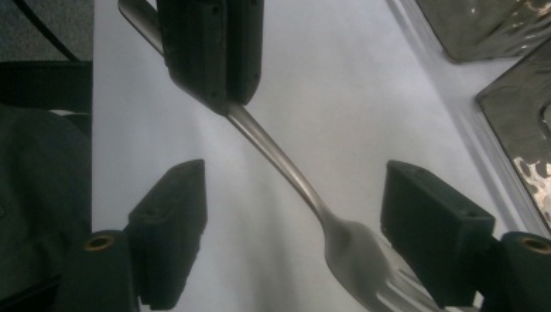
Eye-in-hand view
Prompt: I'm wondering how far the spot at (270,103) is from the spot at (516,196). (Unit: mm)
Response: approx. 163 millimeters

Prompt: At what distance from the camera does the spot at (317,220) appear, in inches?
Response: approx. 6.4 inches

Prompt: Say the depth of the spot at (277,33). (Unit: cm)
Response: approx. 21.4 centimeters

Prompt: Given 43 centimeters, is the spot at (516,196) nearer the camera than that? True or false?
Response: true

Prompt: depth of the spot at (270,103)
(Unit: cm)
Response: approx. 18.8 centimeters

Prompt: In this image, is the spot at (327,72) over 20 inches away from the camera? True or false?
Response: false

